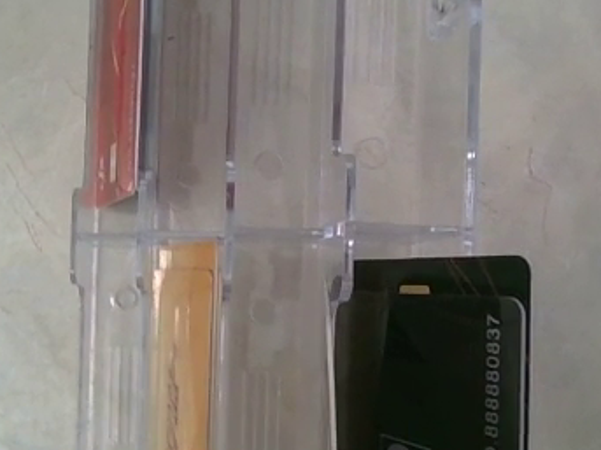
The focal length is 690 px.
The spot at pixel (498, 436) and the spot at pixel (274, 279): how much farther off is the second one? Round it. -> 11 cm
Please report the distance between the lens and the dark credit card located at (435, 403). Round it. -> 11 cm
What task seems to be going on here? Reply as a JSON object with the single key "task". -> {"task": "putting cards into or taking them out of a clear plastic holder"}
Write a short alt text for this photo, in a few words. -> Colored cards in a clear plastic organizer
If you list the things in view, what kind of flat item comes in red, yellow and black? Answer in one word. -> Cards
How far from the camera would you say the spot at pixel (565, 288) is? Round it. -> 21 cm
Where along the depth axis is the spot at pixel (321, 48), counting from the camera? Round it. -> 22 cm
